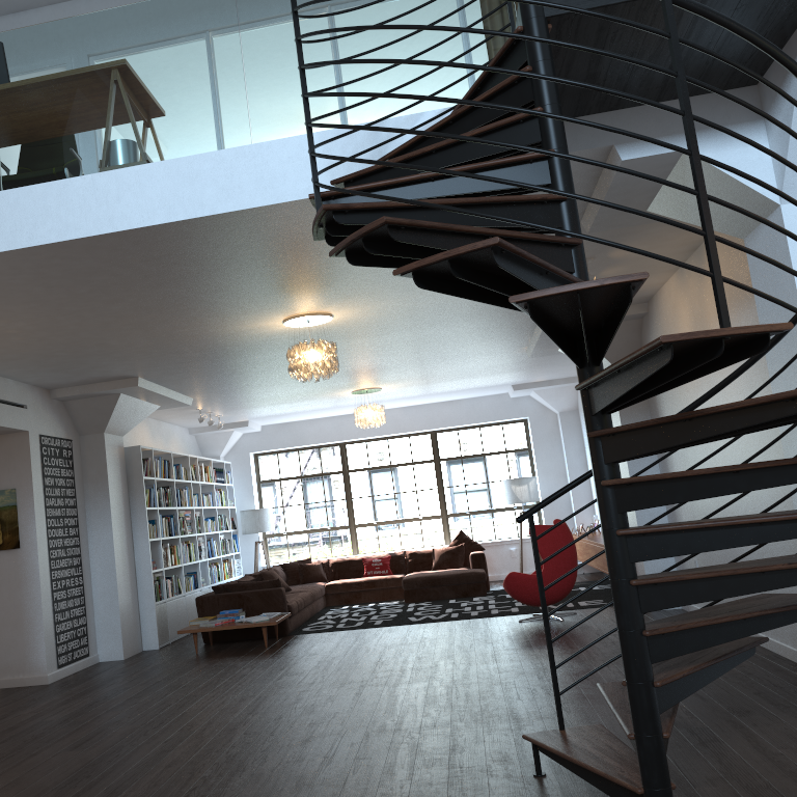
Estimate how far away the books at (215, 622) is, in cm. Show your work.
Opposite edges: (199, 625), (236, 620)
True span ≈ 41.5 cm
Span in pixels = √((236 − 199)² + (625 − 620)²) = 37 px
Focal length ≈ 920 px
Distance = focal length × true span / span in pixels = 920 × 41.5 / 37 = 1031.9 cm
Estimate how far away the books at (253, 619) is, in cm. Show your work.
Opposite edges: (238, 621), (268, 617)
True span ≈ 33.4 cm
Span in pixels = √((268 − 238)² + (621 − 617)²) = 30 px
Distance = focal length × true span / span in pixels = 920 × 33.4 / 30 = 1024.3 cm
